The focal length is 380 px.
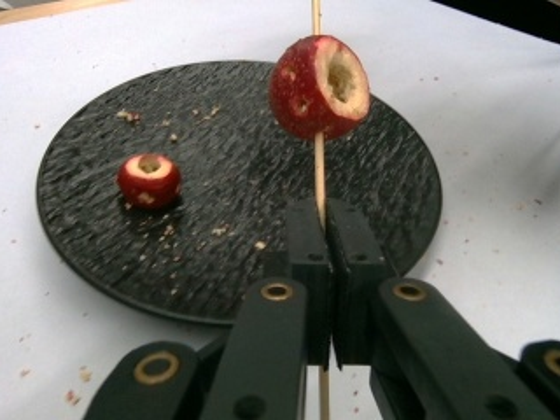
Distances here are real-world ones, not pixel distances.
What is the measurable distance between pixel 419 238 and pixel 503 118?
0.184 meters

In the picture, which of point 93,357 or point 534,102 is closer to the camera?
point 93,357

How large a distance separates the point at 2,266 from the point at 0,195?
5.0cm

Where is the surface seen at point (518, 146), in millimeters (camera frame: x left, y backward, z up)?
(-171, -270, 46)

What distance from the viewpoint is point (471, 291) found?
0.182 meters

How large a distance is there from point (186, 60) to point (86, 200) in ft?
0.613

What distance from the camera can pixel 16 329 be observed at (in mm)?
153

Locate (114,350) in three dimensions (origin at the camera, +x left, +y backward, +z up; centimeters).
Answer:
(6.5, -15.0, -5.6)

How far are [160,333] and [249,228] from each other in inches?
2.44

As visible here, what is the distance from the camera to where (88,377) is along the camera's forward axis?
0.143 meters

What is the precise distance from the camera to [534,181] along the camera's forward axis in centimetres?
24.4

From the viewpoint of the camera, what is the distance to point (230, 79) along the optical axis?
0.269 meters

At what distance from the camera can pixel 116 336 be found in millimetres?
154

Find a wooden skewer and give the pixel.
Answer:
(317, 172)

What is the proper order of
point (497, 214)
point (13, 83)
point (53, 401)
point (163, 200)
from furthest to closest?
1. point (13, 83)
2. point (497, 214)
3. point (163, 200)
4. point (53, 401)

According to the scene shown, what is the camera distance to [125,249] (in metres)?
0.163

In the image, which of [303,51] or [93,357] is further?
[93,357]

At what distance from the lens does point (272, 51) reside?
13.51 inches
